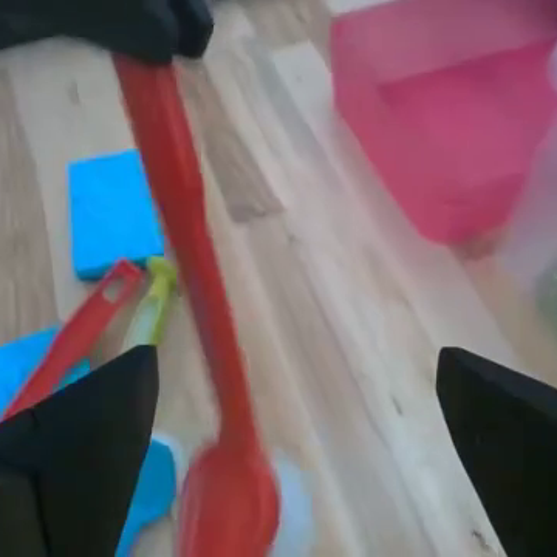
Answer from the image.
**Question:** Robot, is the red handle seen at (76, 338) under 400 millimetres from your finger tips? (Y/N)
**Answer:** Y

